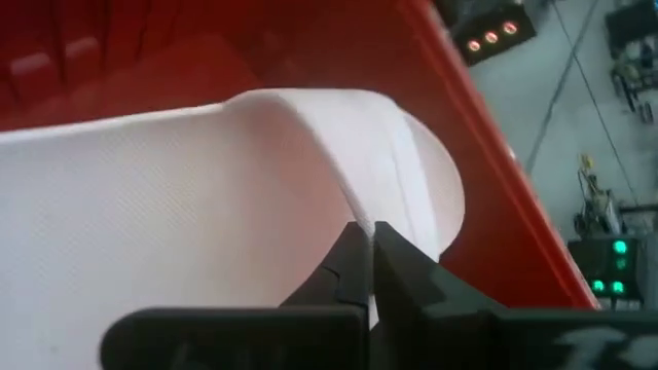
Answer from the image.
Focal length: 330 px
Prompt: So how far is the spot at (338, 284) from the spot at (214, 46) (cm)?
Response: That's roughly 33.5 cm.

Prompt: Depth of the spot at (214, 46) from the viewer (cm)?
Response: The depth is 33.6 cm.

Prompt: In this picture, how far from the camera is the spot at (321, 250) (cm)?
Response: Around 14.9 cm.

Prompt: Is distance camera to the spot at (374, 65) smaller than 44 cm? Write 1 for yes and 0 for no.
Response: 1

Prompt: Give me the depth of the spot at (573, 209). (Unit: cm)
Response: The camera is 310.4 cm from the spot at (573, 209).

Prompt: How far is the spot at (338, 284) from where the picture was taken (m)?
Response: Somewhere near 0.064 m.

